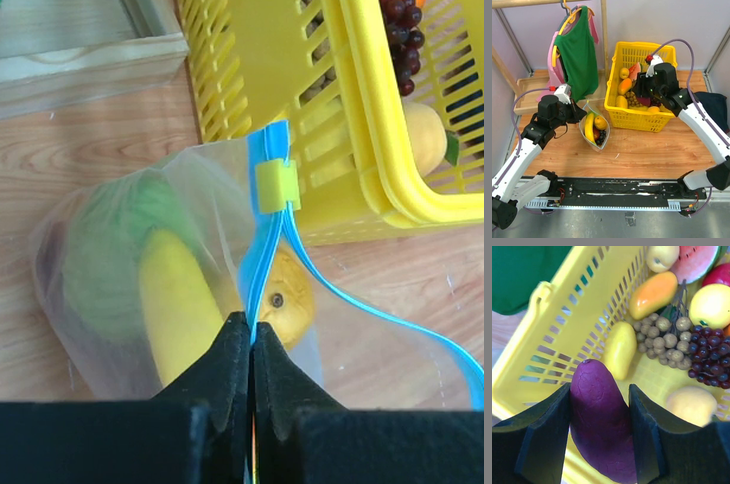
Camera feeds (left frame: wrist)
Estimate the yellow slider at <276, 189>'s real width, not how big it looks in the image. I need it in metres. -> 0.011
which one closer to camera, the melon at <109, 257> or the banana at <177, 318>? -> banana
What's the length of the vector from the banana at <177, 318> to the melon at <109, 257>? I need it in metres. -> 0.059
